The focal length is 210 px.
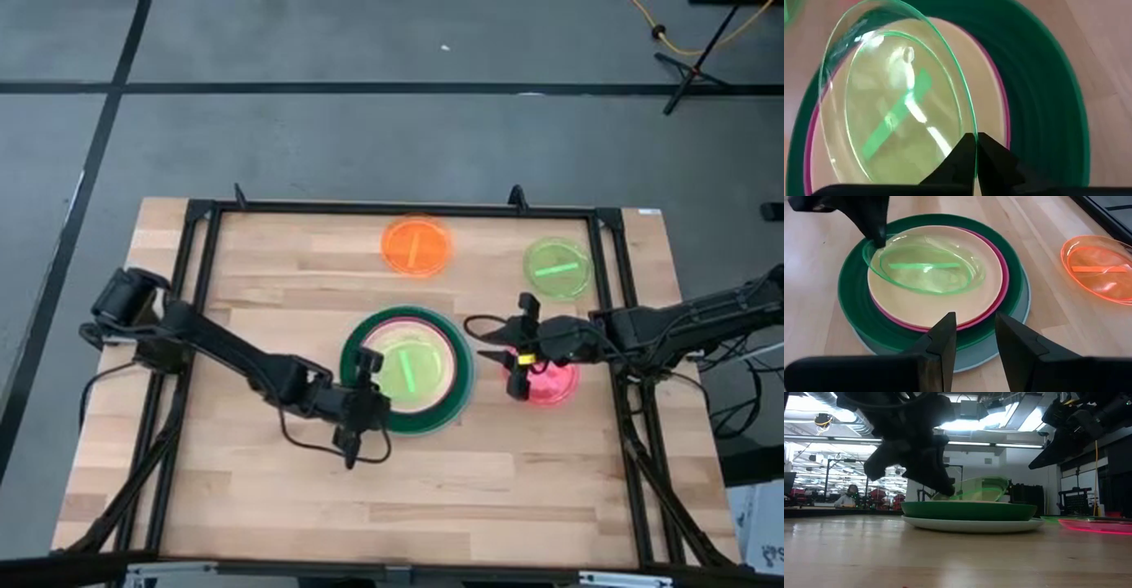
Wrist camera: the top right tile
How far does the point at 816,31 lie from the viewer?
319 mm

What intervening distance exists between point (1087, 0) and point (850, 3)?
0.945 ft

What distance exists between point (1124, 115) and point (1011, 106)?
69mm

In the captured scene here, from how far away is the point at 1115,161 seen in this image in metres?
0.13

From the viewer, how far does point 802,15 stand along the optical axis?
35.1 centimetres

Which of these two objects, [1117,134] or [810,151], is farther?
[810,151]

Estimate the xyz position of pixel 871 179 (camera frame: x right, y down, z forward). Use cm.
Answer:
(-6.8, 6.4, 16.2)

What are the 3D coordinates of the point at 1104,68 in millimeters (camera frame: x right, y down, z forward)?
(98, -20, 144)

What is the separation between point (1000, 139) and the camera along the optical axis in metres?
0.13

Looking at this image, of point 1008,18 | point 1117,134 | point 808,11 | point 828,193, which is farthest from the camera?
point 808,11

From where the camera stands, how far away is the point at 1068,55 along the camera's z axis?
0.16 metres

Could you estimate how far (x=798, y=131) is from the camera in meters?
0.20

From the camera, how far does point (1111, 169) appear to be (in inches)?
5.02

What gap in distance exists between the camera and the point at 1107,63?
0.14 metres

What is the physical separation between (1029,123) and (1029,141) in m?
0.01

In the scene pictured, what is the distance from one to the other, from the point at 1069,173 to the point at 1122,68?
81mm

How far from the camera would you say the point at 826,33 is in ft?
1.00

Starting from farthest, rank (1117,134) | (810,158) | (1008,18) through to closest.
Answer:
(810,158)
(1008,18)
(1117,134)

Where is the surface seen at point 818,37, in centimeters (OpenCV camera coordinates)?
(-20.7, -9.0, 31.1)

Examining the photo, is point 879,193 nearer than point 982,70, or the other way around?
point 879,193

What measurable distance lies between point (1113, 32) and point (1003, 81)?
82 millimetres

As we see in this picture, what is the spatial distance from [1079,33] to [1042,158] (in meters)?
0.10

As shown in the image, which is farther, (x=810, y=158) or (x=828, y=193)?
(x=810, y=158)
